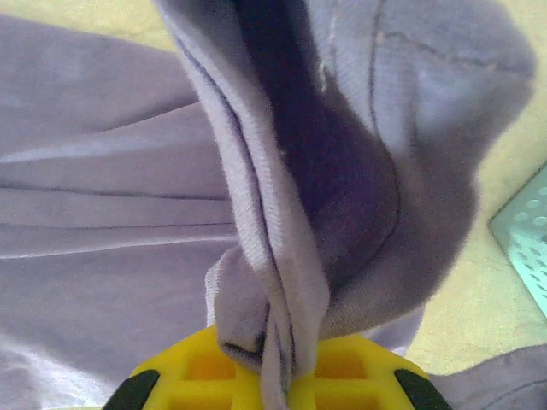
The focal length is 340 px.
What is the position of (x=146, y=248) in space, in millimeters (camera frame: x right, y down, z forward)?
(-78, 27, 213)

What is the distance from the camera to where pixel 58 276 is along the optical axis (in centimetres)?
20.2

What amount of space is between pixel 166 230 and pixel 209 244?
0.030 metres

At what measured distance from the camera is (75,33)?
0.179 m

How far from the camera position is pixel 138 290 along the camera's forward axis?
0.217 meters

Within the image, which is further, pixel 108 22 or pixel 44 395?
pixel 44 395

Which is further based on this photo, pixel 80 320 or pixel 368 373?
pixel 80 320

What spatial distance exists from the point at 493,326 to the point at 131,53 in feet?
1.248

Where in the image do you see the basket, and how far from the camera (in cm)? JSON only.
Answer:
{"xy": [526, 239], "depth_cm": 25.5}

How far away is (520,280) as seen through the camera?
0.316 meters

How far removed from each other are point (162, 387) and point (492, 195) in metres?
0.311

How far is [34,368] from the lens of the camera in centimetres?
20.9

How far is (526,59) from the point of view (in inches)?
10.33

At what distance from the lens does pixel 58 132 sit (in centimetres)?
18.6

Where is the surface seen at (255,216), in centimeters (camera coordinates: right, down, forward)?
(-0.2, 0.2, 5.9)

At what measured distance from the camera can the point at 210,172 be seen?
21.4 cm

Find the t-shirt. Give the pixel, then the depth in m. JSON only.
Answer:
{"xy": [102, 213], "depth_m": 0.201}

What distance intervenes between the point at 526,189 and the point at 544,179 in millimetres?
15

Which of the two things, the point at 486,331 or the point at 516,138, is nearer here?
the point at 516,138
